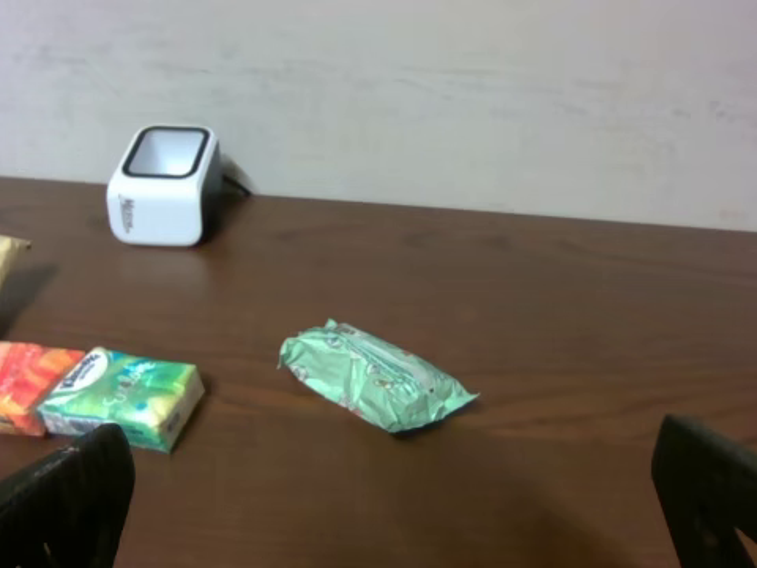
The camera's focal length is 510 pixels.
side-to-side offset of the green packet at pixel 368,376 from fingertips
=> Left 1.0 cm
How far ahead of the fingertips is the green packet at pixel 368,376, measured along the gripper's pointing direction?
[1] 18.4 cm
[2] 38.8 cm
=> 1
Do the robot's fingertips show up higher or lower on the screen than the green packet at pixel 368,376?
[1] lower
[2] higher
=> 1
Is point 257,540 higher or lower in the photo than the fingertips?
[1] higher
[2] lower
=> 2
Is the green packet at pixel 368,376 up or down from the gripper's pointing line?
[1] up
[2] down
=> 2
